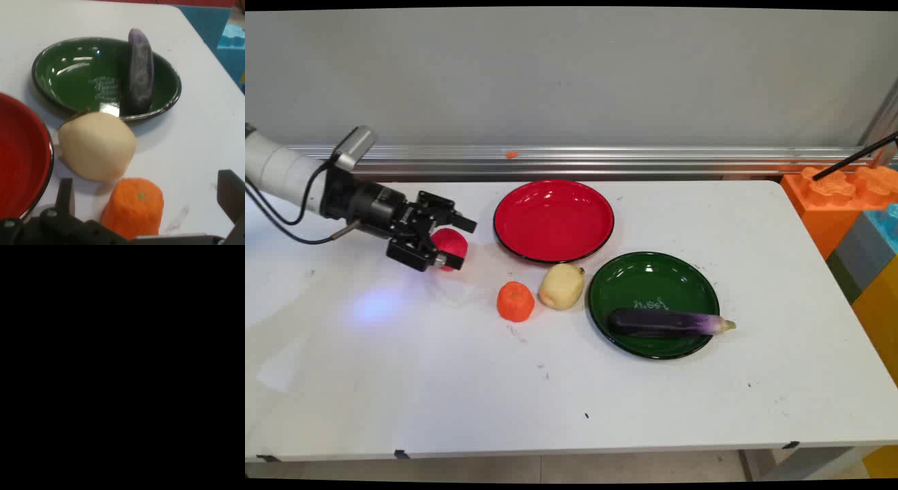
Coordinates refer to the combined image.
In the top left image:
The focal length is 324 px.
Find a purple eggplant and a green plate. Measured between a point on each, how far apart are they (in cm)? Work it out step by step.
Purple eggplant: pixel (141, 70), depth ~ 47.1 cm
Green plate: pixel (73, 73), depth ~ 52.9 cm
Difference across the image ~ 10.0 cm
Depth difference = 52.9 - 47.1 = 5.8 cm
Straight-line distance = sqrt(difference across the image**2 + depth difference**2) = sqrt(10.0**2 + 5.8**2) = 11.6 cm
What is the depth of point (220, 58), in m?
1.232
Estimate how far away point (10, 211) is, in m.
0.325
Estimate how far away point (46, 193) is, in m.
0.353
